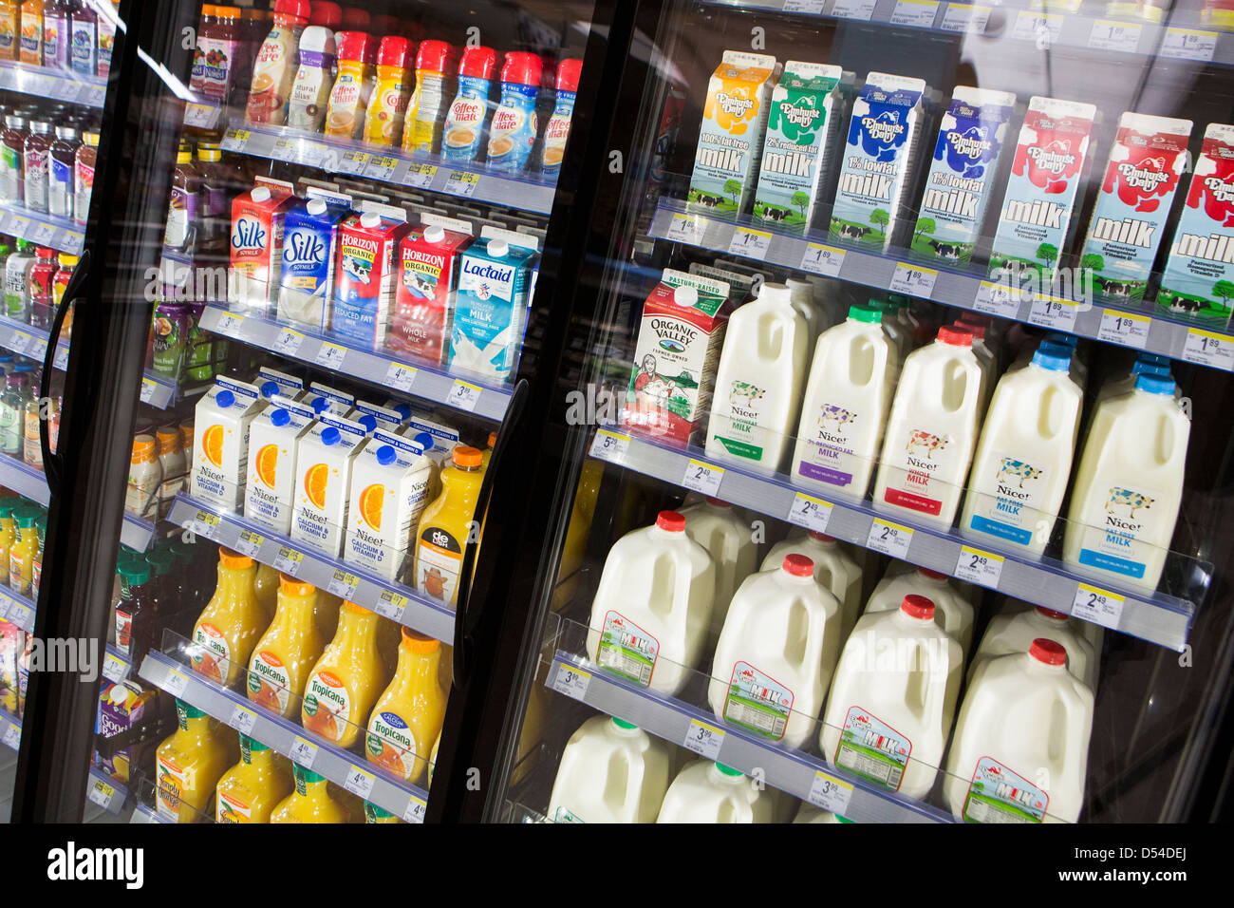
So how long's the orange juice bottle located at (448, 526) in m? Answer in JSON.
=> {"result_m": 0.23}
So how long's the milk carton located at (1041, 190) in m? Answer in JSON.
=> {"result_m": 0.24}
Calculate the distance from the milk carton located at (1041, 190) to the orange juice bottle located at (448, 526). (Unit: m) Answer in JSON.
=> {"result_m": 0.95}
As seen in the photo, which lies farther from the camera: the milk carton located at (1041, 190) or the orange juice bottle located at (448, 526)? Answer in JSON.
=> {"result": "orange juice bottle"}
